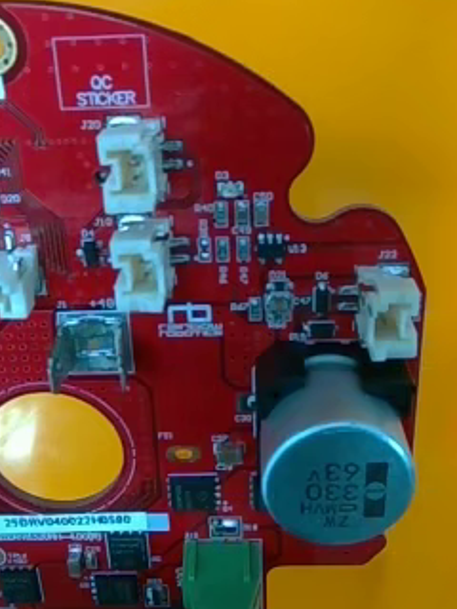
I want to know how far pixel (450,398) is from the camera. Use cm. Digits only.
26

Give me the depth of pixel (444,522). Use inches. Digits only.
10

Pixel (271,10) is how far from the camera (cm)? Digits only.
20

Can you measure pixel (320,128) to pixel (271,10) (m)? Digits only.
0.04

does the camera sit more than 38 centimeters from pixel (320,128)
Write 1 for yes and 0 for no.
0

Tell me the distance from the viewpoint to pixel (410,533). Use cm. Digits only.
28

